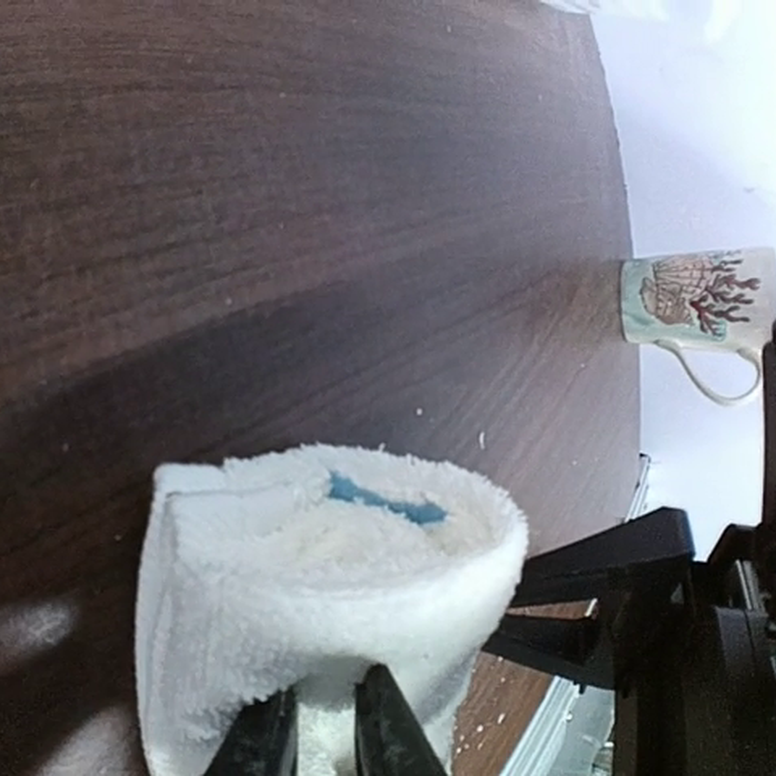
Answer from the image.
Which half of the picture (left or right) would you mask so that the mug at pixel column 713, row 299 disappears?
Right

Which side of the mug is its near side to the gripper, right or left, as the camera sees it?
Left

